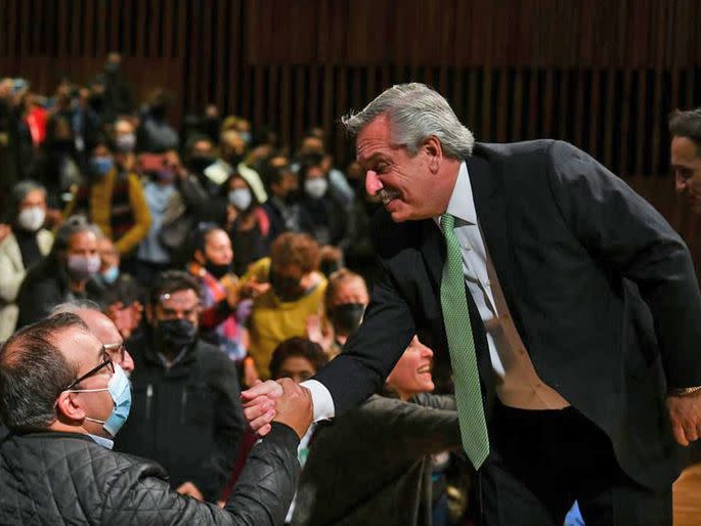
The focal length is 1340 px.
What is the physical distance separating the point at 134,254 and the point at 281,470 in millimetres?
5980

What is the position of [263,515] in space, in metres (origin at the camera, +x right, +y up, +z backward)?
(-0.16, -0.47, -2.51)

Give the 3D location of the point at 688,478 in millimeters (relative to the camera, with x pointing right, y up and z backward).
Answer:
(1474, -940, -5851)

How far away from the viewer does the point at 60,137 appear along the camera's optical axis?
9.97 meters

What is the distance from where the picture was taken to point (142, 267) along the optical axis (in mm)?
8453

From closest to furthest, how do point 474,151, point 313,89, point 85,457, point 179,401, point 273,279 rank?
1. point 85,457
2. point 474,151
3. point 179,401
4. point 273,279
5. point 313,89

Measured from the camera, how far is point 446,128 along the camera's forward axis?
2.79 meters

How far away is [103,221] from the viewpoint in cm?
836

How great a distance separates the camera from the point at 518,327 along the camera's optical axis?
2.81 metres

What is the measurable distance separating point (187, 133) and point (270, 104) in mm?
1122

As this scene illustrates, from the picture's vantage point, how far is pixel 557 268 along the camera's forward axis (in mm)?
2738

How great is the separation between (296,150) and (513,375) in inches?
359

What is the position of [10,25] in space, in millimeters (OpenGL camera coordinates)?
(-3611, 2529, -14159)

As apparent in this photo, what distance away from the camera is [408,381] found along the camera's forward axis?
12.1ft

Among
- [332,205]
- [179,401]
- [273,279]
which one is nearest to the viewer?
[179,401]

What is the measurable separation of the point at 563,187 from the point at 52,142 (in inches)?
306

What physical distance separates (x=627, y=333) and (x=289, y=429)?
2.44 ft

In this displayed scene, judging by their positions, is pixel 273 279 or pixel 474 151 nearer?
pixel 474 151

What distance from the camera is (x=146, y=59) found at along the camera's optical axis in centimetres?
1339

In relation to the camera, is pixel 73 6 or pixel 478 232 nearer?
pixel 478 232

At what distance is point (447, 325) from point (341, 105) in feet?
29.3

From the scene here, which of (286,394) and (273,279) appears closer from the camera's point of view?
(286,394)

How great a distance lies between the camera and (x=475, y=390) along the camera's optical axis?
9.46 ft
